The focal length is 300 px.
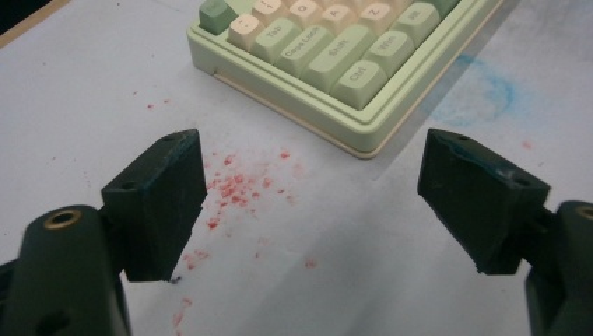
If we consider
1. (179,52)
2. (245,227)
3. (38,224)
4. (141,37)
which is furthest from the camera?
(141,37)

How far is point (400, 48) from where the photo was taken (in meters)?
0.141

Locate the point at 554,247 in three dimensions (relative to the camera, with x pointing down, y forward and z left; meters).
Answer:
(0.017, 0.064, -0.055)

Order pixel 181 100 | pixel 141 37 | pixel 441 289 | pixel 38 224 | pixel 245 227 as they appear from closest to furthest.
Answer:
pixel 38 224 < pixel 441 289 < pixel 245 227 < pixel 181 100 < pixel 141 37

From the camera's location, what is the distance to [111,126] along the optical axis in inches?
8.06

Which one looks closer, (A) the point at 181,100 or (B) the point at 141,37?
(A) the point at 181,100

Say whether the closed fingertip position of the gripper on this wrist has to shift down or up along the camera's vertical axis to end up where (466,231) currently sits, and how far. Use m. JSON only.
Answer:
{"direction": "down", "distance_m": 0.022}

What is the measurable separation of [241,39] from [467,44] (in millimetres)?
126

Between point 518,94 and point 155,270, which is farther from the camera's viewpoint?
point 518,94

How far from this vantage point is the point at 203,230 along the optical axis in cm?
14.8

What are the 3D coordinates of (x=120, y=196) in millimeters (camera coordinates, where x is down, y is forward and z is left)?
(7, 70, 41)

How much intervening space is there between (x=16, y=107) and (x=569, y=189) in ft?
1.189

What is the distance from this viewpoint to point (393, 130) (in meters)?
0.147

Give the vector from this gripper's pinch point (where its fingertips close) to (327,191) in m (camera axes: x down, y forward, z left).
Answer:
(0.015, 0.037, -0.010)

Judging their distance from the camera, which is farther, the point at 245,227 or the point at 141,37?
the point at 141,37

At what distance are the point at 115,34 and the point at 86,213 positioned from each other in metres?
0.263

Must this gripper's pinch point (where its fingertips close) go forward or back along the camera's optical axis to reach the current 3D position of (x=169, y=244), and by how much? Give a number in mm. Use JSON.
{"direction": "back", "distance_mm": 27}

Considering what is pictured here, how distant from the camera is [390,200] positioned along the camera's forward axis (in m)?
0.135

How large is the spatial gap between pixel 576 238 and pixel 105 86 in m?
0.275

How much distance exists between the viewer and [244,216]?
0.148 metres

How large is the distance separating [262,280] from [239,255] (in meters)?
0.016

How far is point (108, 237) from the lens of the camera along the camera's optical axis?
0.068m

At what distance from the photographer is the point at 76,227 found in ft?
0.218

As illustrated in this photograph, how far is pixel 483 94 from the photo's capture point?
0.497 ft

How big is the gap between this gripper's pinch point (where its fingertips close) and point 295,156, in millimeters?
51

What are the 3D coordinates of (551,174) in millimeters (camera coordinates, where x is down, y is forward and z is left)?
(2, 125, -106)

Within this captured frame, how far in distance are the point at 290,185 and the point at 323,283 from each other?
4.9cm
